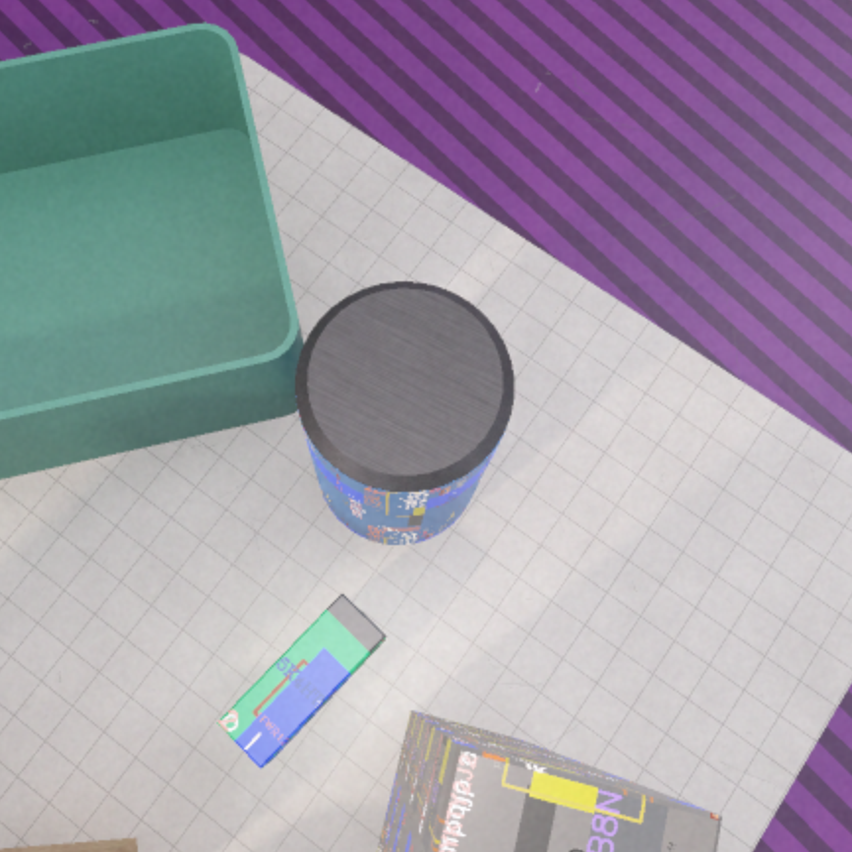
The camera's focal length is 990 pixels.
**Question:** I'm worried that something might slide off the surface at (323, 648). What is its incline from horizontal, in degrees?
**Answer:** 0°

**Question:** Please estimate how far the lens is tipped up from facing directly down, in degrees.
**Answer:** 15°

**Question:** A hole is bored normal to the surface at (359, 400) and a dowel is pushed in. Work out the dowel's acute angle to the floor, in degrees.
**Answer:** 90°

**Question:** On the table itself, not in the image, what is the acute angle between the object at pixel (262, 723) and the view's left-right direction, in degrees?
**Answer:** 47°

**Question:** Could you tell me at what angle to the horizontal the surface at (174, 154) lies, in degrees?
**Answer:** 0°

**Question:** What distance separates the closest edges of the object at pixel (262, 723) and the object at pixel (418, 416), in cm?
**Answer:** 2.6 cm

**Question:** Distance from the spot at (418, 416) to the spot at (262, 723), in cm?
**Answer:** 13.4 cm

